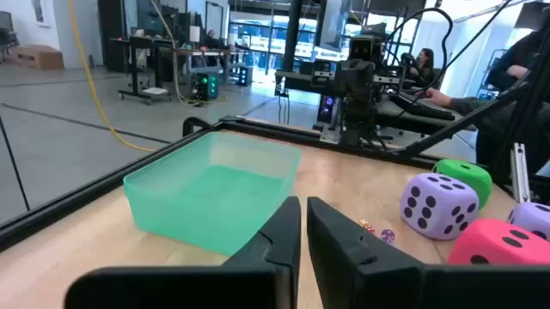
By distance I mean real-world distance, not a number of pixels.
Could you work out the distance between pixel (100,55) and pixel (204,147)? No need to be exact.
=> From pixel (100,55) to pixel (204,147) it is 6.62 m.
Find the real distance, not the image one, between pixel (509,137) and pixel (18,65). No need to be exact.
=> The 3D distance between pixel (509,137) and pixel (18,65) comes to 7.32 m.
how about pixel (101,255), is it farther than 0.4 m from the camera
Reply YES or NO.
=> NO.
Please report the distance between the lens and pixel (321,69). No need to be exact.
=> Along the camera's viewing axis, pixel (321,69) is 0.62 m out.
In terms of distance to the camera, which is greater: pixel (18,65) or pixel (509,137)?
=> Out of pixel (18,65) and pixel (509,137), the one further from the camera is pixel (18,65).
